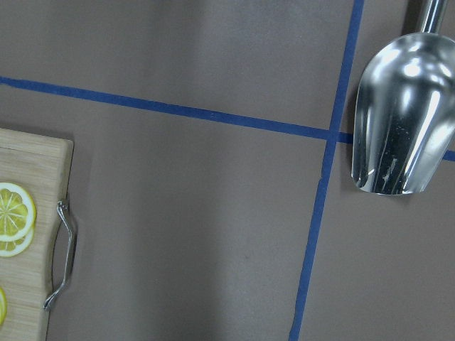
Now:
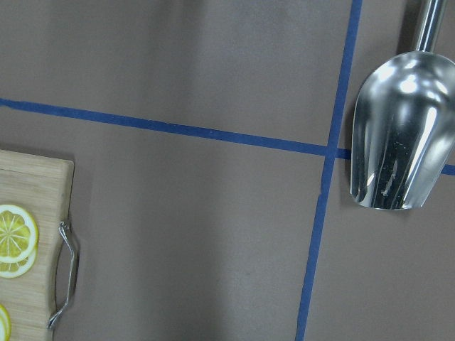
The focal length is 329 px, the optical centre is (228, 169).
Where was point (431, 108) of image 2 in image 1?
[434, 92]
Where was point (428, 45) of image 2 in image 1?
[433, 26]
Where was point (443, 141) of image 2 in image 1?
[445, 125]
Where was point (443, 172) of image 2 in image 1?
[444, 158]
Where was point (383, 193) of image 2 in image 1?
[384, 178]
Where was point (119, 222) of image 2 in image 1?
[117, 203]
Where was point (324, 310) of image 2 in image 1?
[322, 295]
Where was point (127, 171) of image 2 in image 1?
[127, 152]
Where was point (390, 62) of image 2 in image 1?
[394, 43]
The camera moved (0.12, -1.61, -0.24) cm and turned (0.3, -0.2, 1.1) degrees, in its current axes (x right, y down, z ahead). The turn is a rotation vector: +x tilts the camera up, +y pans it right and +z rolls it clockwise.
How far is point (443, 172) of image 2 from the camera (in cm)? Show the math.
In image 1: (444, 158)
Lens distortion: small
Without the rotation = (444, 158) rotated by (-0.3, 0.2, -1.1) degrees = (445, 156)
Shift in y = 156 - 172 = -16 px
Pixels from centre = 156 - 169 = -13 px
Depth = (focal length * move down - pixels from centre * move ahead) / shift = (329 * (-1.61) - (-13) * (-0.24)) / (-16) = (-529.69 - 3.12) / (-16) = -532.81 / (-16) = 33.3 cm
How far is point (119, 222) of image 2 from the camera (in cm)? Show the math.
In image 1: (117, 203)
Lens distortion: small
Without the rotation = (117, 203) rotated by (-0.3, 0.2, -1.1) degrees = (119, 207)
Shift in y = 207 - 222 = -15 px
Pixels from centre = 207 - 169 = 38 px
Depth = (focal length * move down - pixels from centre * move ahead) / shift = (329 * (-1.61) - 38 * (-0.24)) / (-15) = (-529.69 - (-9.12)) / (-15) = -520.57 / (-15) = 34.7 cm
